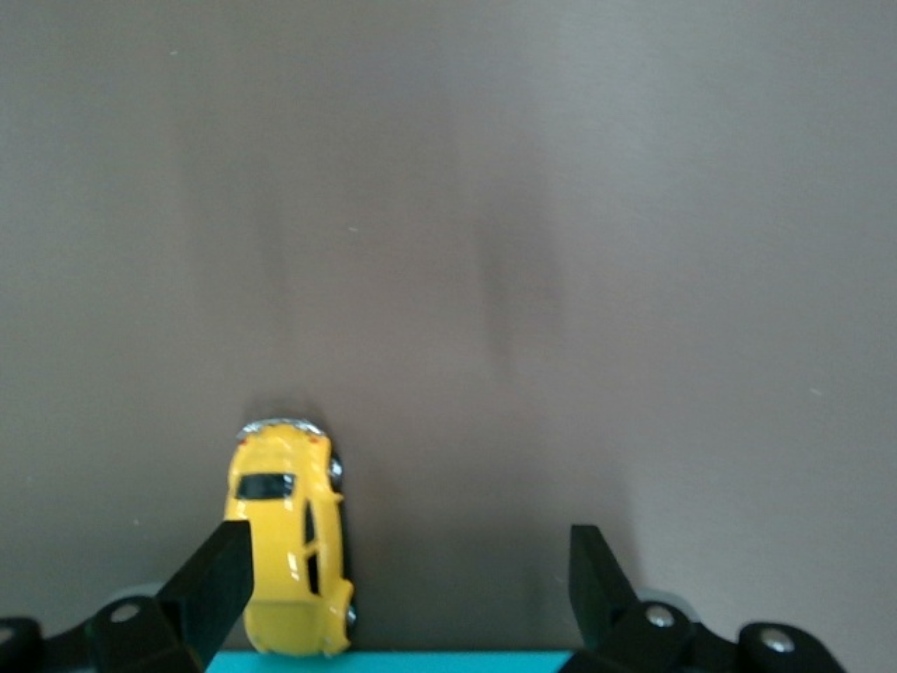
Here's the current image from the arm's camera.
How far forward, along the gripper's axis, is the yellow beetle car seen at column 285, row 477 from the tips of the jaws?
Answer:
2.5 in.
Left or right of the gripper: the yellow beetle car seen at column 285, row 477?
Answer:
Left.
